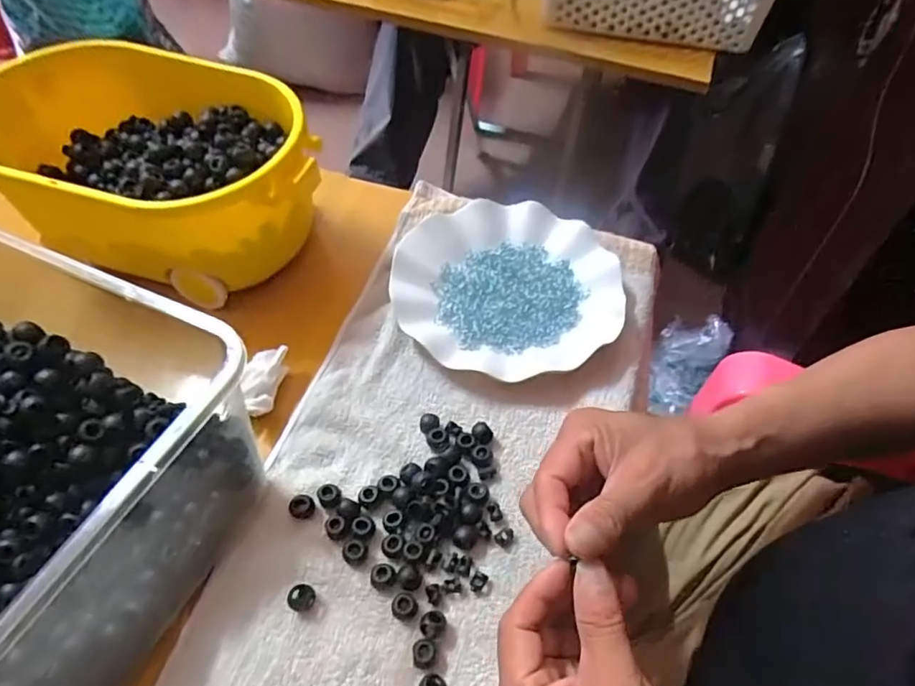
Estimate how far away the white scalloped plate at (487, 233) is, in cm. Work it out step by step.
Endpoints: (388, 294), (625, 295)
True size ≈ 19.6 cm
Apparent size = √((625 - 388)² + (295 - 294)²) = 237 px
Focal length ≈ 570 px
Distance = focal length × true size / apparent size = 570 × 19.6 / 237 = 47.1 cm
